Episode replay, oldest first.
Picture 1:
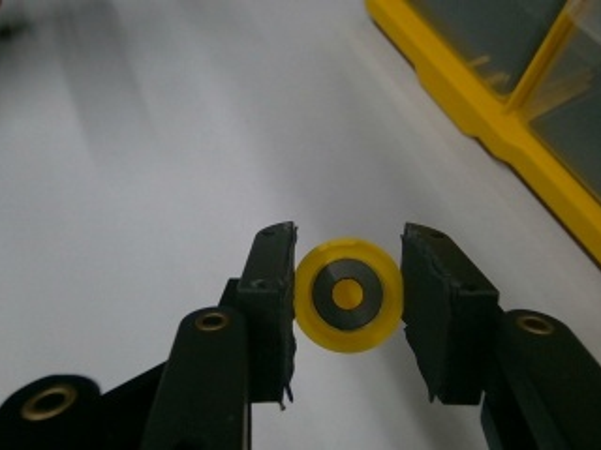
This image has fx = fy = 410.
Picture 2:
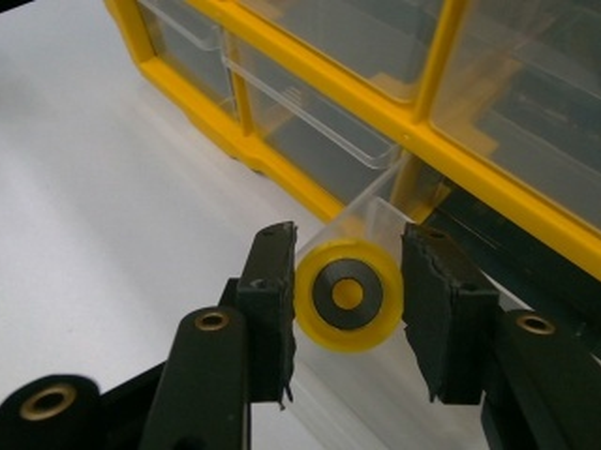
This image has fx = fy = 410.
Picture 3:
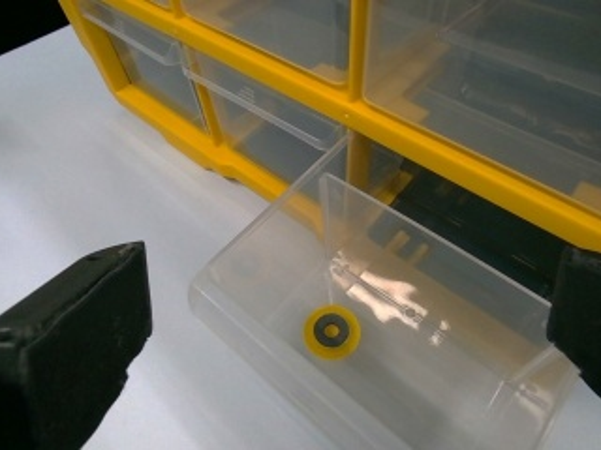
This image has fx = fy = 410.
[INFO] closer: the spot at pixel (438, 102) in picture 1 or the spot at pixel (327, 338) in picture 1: The spot at pixel (327, 338) in picture 1.
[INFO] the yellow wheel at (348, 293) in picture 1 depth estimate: 0.09 m.
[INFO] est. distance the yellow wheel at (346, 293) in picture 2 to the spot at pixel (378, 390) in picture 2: 0.16 m.
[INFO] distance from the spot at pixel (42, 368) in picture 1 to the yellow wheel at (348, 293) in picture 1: 0.18 m.
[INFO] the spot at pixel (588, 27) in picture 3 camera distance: 0.10 m.
